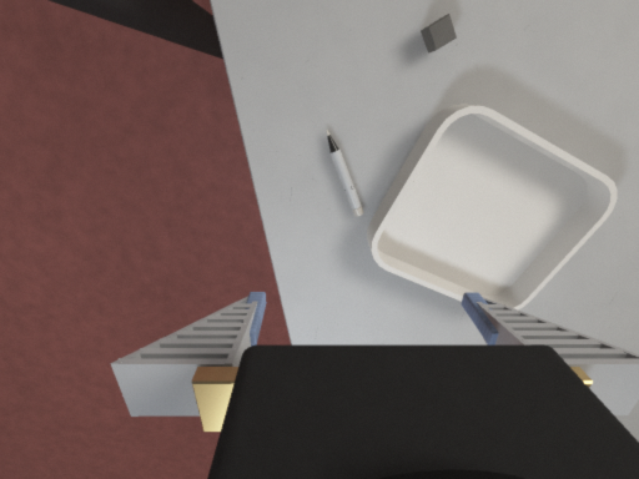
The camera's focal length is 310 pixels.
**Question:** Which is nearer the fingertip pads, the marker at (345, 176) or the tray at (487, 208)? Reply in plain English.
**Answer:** Of the tray at (487, 208) and the marker at (345, 176), the fingertips are closer to the marker.

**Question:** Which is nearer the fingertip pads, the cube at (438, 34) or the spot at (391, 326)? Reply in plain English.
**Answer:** Of the spot at (391, 326) and the cube at (438, 34), the fingertips are closer to the cube at (438, 34).

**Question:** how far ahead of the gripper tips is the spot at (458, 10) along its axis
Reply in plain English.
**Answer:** Counting only the direction the gripper points, the spot at (458, 10) is ahead of the jaw tips by 30.4 cm.

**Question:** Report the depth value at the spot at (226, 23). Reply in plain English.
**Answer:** The spot at (226, 23) has a depth from the camera of 34.6 cm.

